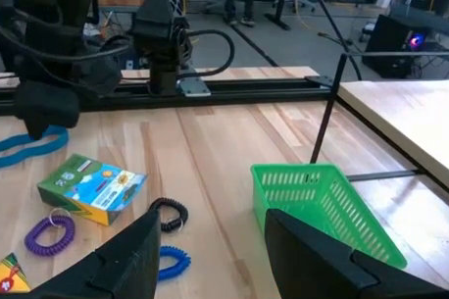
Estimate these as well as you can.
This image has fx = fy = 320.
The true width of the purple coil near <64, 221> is 5.2 cm.
